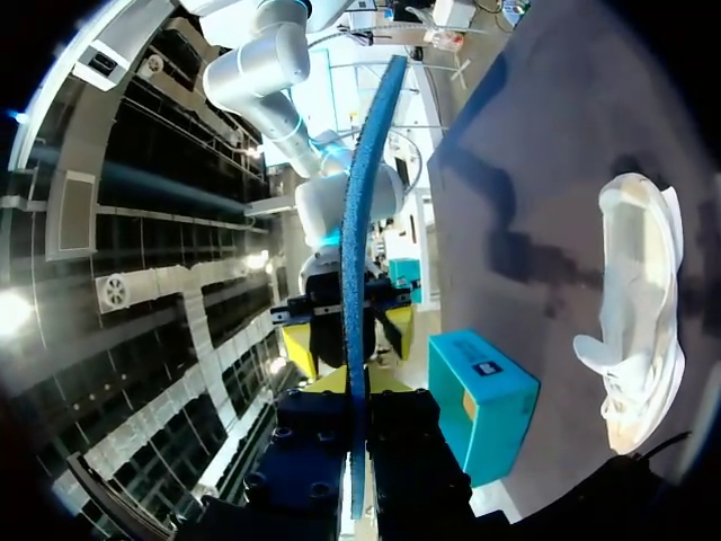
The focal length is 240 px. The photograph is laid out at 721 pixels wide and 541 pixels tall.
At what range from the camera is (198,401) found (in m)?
4.05

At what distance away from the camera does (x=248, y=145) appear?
653.3 cm

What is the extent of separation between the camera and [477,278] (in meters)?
0.61

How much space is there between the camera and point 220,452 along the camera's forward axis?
4052mm

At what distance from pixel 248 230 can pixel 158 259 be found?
12.043ft

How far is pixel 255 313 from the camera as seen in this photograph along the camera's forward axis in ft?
23.54

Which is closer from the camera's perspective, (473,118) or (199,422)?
(473,118)

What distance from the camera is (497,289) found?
0.50m

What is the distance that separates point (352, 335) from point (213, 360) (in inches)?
254.88

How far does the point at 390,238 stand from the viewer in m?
4.21

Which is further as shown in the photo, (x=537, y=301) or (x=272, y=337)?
(x=272, y=337)

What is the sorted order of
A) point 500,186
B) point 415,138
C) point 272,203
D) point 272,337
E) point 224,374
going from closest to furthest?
point 500,186 → point 415,138 → point 224,374 → point 272,203 → point 272,337

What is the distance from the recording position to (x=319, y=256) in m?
0.32

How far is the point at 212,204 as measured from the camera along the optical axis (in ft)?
16.87

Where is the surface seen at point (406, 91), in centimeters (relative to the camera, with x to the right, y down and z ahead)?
(66.6, -258.1, 255.7)

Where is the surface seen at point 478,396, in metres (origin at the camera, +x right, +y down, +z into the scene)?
(0.209, 0.210, 0.341)

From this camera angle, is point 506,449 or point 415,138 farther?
point 415,138

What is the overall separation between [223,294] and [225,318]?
654 millimetres

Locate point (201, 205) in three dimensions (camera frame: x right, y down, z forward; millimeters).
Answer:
(-3953, -1772, 4855)

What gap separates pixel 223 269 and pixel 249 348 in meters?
2.52

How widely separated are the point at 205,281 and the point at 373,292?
624.7 cm

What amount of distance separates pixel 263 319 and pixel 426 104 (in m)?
7.48

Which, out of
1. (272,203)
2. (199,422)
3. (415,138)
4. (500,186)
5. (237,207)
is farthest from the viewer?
(272,203)
